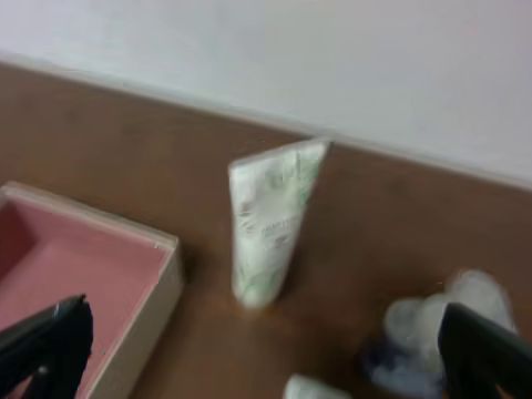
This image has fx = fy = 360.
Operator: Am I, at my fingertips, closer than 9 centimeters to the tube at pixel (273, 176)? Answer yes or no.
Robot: No
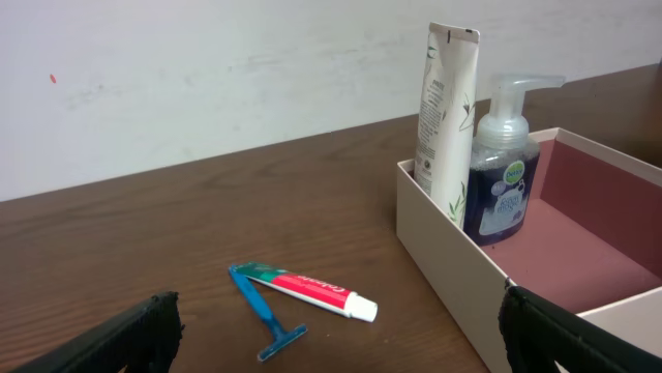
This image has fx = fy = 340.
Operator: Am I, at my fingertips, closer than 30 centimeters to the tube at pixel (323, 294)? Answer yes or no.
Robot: Yes
